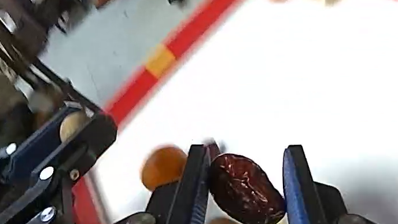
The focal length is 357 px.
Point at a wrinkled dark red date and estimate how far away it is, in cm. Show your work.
Pixel: (246, 198)
Endpoints: (219, 209), (267, 174)
Size in pixels = sqrt((267 - 219)^2 + (209 - 174)^2) = 59 px
Physical size: about 1.9 cm
Distance = focal length * physical size / size in pixels = 357 * 1.9 / 59 = 11.5 cm
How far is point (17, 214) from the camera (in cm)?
11.3
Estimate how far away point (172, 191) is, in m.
0.091
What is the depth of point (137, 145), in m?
0.276
